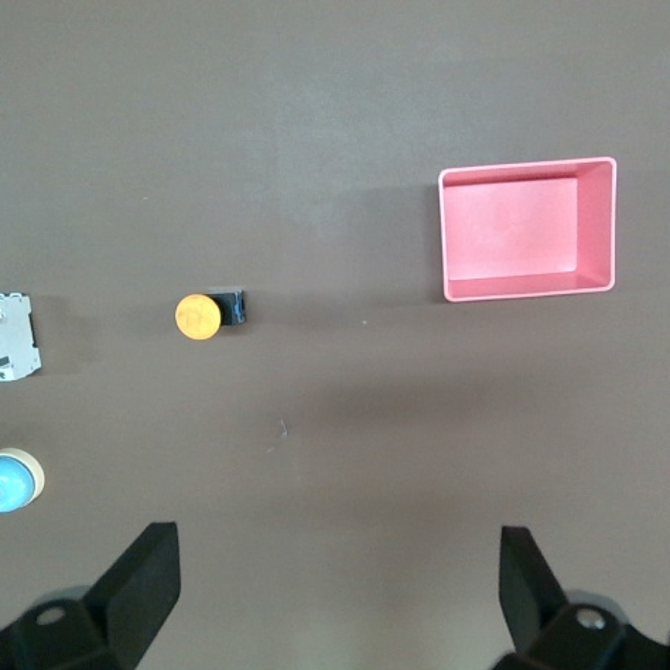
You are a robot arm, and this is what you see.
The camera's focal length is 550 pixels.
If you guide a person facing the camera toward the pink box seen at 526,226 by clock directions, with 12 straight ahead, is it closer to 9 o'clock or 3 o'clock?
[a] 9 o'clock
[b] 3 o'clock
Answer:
a
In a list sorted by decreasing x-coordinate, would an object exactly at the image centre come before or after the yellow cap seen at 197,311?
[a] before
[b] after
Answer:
a
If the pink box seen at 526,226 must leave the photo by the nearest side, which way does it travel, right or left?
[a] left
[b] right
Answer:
b
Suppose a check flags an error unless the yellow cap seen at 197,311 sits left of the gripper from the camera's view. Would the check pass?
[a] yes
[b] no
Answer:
a
